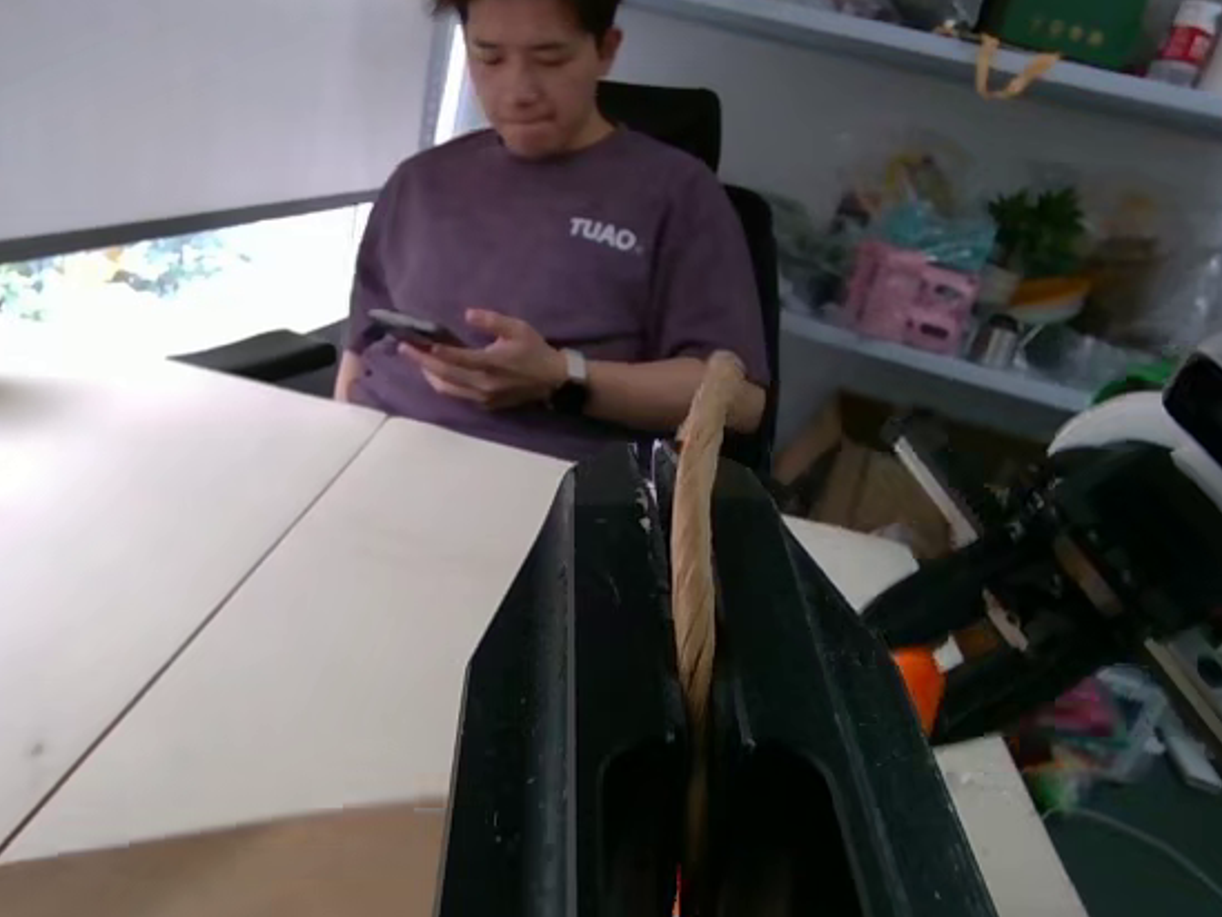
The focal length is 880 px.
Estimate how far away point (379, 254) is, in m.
1.001
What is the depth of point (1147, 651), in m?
0.192
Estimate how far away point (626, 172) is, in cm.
94.2
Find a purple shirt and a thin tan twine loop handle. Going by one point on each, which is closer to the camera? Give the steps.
Purple shirt: pixel (613, 248), depth ~ 93.6 cm
Thin tan twine loop handle: pixel (702, 432), depth ~ 7.7 cm
Comparison: 7.7 < 93.6
Closer: thin tan twine loop handle
